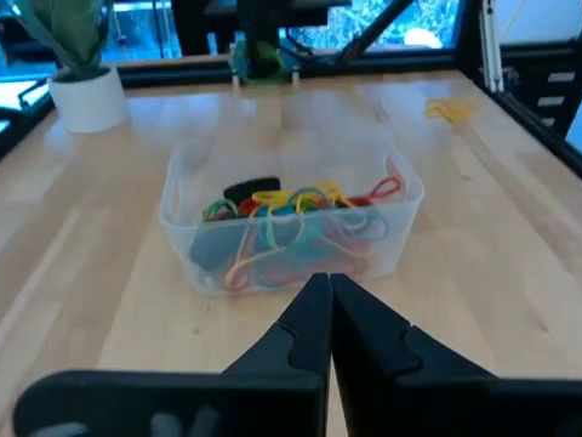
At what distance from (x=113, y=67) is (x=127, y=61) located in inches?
9.07

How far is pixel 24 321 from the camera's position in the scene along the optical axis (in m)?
0.305

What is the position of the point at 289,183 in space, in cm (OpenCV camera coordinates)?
(-0.3, -3.9, 44.6)

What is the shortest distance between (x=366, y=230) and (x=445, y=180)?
20.0 centimetres

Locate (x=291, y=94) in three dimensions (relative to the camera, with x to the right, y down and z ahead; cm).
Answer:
(0.0, -20.7, 65.9)

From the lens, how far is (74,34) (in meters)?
0.499

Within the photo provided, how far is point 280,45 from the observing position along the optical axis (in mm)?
722

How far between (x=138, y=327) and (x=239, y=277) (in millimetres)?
86

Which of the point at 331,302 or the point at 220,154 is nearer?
the point at 331,302

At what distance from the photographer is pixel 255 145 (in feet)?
1.718

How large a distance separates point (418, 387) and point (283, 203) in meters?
0.307

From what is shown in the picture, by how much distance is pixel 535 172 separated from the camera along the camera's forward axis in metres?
0.449

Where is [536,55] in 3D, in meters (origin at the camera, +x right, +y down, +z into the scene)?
(0.435, -0.289, 0.705)

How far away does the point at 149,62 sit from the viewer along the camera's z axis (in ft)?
2.519

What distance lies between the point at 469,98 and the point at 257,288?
19.33 inches

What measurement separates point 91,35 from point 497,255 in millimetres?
550

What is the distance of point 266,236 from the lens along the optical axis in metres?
0.280

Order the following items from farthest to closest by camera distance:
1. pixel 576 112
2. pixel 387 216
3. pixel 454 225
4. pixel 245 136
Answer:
pixel 576 112, pixel 245 136, pixel 454 225, pixel 387 216

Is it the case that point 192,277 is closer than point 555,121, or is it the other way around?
point 192,277

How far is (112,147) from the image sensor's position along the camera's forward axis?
20.91 inches

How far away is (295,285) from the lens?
327 millimetres

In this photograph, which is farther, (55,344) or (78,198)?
(78,198)

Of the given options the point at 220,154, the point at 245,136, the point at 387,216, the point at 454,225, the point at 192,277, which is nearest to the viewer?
the point at 387,216
